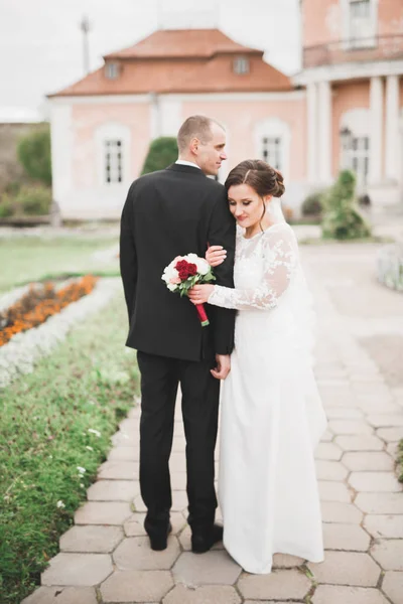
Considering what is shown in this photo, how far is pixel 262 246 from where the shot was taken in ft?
9.75

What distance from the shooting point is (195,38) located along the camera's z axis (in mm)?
27172

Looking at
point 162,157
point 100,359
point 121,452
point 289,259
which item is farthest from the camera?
point 162,157

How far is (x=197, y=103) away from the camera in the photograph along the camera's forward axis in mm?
25344

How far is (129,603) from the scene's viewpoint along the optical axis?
2.81m

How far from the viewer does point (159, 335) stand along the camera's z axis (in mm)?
3055

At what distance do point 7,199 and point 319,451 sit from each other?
87.1 ft

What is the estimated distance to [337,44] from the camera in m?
24.8

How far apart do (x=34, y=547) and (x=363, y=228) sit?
15.7 m

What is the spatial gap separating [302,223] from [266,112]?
17.2 ft

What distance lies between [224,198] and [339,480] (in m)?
1.98

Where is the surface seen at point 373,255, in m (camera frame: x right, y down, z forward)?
(3.85, -1.05, 14.75)

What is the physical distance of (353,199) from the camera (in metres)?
17.6

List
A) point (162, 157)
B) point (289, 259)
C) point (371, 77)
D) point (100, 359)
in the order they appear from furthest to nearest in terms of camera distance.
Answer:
point (371, 77), point (162, 157), point (100, 359), point (289, 259)

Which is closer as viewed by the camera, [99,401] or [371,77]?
[99,401]

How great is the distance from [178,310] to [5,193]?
29.6 meters

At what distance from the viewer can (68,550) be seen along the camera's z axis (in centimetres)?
325

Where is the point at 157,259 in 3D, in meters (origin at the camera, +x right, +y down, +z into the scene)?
(-0.20, -0.20, 3.05)

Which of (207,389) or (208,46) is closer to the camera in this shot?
(207,389)

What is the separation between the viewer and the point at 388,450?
436 centimetres

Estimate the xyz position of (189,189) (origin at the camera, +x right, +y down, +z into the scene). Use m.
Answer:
(-0.05, -0.50, 2.94)

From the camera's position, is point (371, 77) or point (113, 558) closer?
point (113, 558)

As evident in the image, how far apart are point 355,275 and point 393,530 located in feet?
29.0
